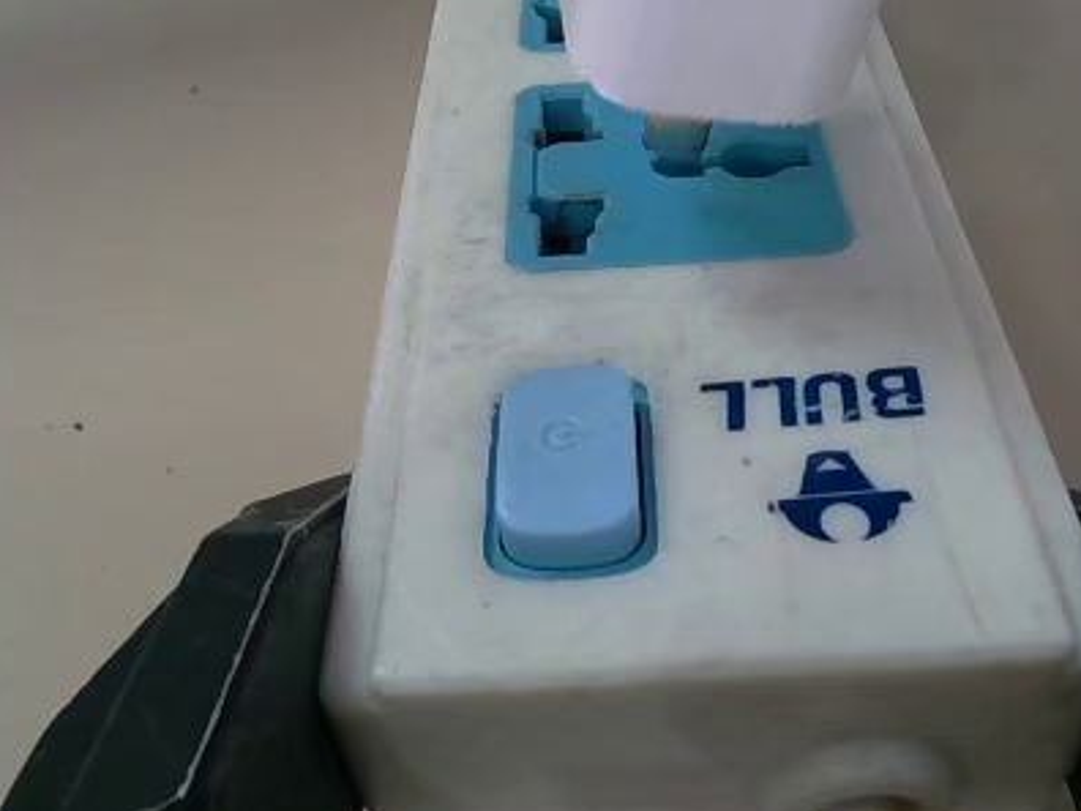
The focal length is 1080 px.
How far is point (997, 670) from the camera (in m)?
0.070
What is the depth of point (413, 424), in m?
0.085
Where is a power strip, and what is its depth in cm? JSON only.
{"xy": [719, 561], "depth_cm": 7.5}
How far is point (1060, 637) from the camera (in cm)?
7.0
